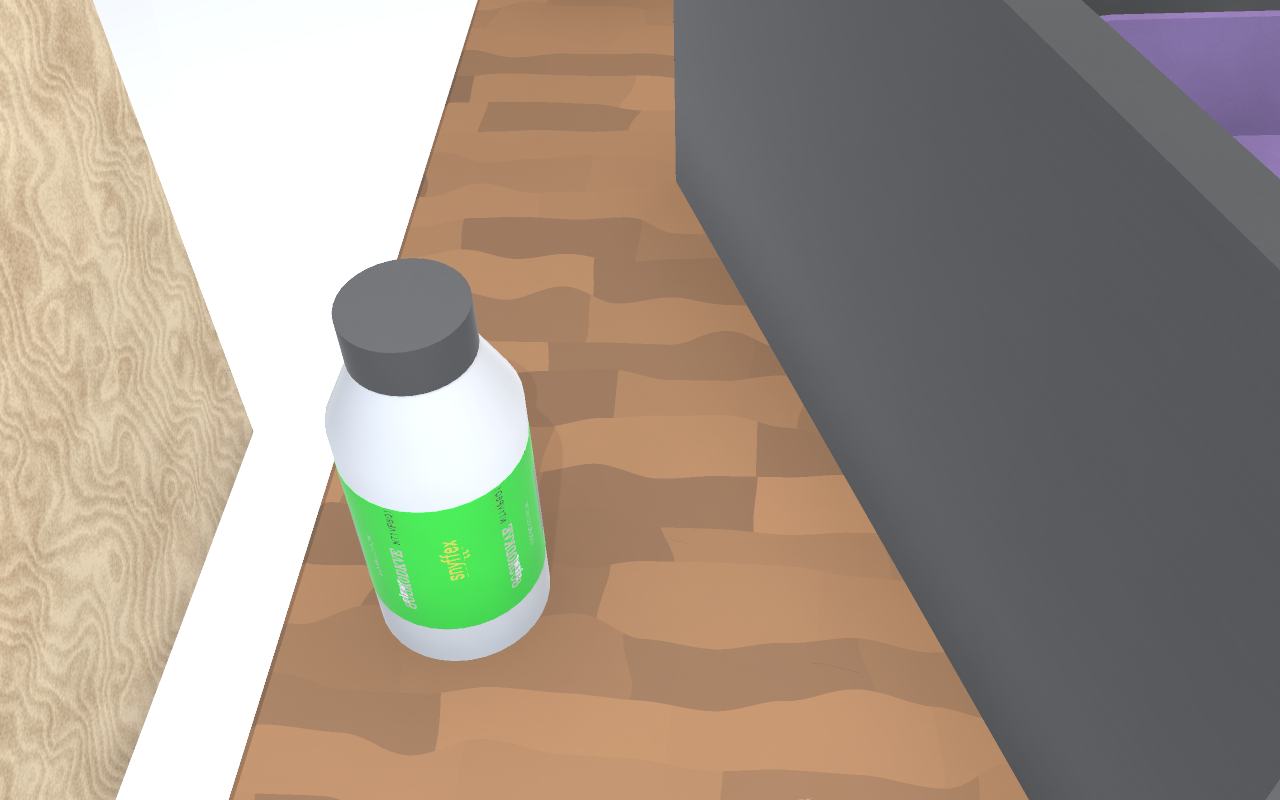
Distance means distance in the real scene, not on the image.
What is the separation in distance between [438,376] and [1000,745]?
0.163 m

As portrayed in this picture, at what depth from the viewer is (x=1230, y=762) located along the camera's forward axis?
0.221 m

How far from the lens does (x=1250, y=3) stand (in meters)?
0.485

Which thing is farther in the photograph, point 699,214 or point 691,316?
point 699,214

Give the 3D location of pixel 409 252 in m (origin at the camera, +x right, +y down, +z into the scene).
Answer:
(-0.080, -0.051, 0.451)

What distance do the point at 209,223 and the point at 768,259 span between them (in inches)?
46.29

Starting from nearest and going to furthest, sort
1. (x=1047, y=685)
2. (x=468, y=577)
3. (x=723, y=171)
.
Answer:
(x=1047, y=685) → (x=468, y=577) → (x=723, y=171)

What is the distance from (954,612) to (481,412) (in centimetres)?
12.9

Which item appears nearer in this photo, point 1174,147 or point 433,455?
point 1174,147

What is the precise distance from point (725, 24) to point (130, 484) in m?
0.744

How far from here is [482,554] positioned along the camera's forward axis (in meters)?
0.308

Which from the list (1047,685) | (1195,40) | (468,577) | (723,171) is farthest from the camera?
(1195,40)

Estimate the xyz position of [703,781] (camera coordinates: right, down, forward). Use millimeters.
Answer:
(15, 92, 312)

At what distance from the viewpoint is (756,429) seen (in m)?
0.389

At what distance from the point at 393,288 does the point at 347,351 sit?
0.018 meters

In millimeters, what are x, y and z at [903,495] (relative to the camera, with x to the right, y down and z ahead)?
(68, 25, 335)

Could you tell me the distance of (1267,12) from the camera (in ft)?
1.440

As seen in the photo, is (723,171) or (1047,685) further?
(723,171)

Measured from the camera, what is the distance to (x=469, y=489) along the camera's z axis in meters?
0.290

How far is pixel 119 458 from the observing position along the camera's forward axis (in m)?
0.955

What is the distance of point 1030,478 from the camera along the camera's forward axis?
26.5cm

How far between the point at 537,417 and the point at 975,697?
0.153m

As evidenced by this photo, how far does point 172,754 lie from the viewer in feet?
3.254
